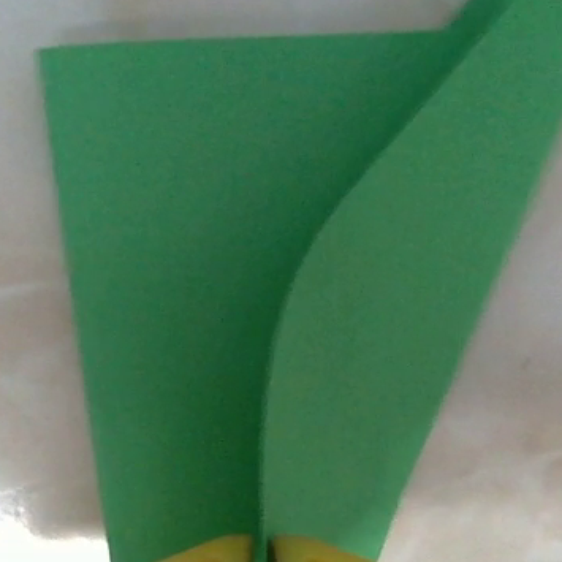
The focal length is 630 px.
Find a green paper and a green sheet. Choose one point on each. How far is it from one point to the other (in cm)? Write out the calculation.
Green paper: pixel (393, 281), depth ≈ 10.0 cm
Green sheet: pixel (206, 154), depth ≈ 9.1 cm
Gap across the image ≈ 3.4 cm
Depth gap = 10.0 - 9.1 = 0.9 cm
Total distance = √(gap across the image² + depth gap²) = √(3.4² + 0.9²) = 3.5 cm
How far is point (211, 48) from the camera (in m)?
0.088
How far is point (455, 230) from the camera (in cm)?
9.9
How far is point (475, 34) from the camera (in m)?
0.092
